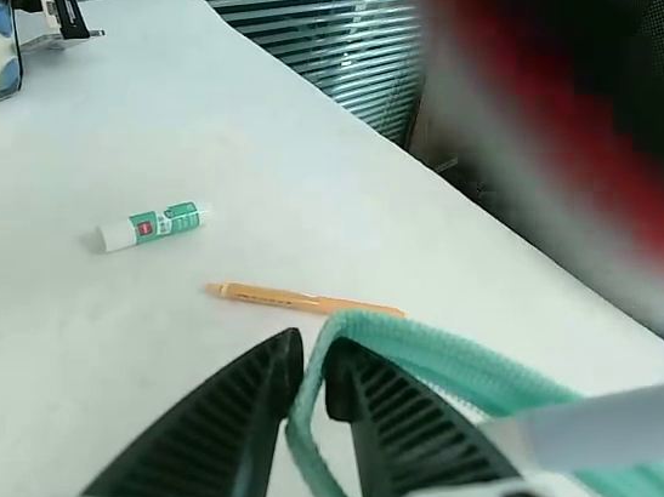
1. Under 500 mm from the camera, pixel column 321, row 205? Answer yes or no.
Yes.
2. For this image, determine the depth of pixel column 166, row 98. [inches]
Pixel column 166, row 98 sits about 14.0 in away.
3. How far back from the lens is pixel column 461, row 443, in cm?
Roughly 9.3 cm from the viewpoint.
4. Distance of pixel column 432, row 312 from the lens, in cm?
Somewhere near 31.6 cm.
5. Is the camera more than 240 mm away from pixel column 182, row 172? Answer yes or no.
Yes.
